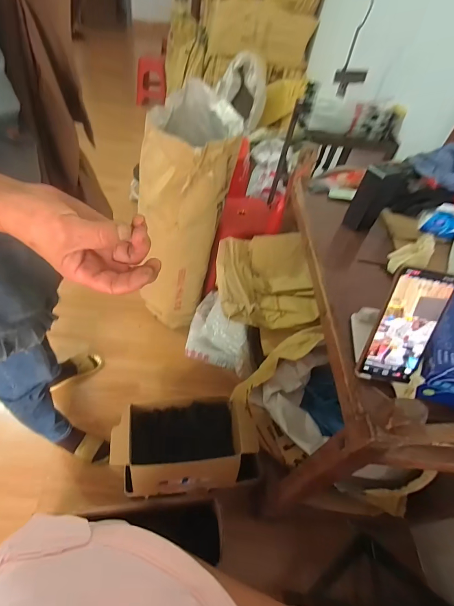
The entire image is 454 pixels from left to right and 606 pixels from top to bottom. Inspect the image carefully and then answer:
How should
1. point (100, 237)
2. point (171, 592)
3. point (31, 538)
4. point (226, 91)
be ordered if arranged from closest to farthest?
1. point (171, 592)
2. point (31, 538)
3. point (100, 237)
4. point (226, 91)

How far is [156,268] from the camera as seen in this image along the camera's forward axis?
11.76 inches

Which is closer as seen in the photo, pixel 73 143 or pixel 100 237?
pixel 100 237

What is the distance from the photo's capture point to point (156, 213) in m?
1.043

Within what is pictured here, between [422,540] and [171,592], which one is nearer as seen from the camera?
[171,592]

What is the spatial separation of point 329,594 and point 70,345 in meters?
1.278

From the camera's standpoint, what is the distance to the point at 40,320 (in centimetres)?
61.7

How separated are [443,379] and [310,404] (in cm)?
50.4

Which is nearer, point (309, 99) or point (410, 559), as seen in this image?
point (410, 559)

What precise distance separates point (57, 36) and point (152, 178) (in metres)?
0.525

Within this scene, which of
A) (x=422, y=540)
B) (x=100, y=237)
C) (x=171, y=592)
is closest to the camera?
(x=171, y=592)

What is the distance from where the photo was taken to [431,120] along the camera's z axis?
1.421 meters

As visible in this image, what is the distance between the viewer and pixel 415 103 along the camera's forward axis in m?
1.463

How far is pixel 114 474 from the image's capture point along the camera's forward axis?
3.127ft

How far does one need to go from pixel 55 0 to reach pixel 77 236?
1.291 ft

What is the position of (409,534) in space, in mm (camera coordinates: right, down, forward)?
(516, 671, 920)

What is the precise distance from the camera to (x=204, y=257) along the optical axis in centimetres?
128.9

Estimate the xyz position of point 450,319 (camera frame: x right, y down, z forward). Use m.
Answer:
(0.340, 0.033, 0.546)

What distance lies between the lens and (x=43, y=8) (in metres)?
0.450

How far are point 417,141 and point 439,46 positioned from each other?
12.22 inches

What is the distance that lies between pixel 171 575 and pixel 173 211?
1.017 m

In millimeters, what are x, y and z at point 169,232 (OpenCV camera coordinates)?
(-213, -234, 1115)

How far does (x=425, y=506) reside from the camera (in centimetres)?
87.3
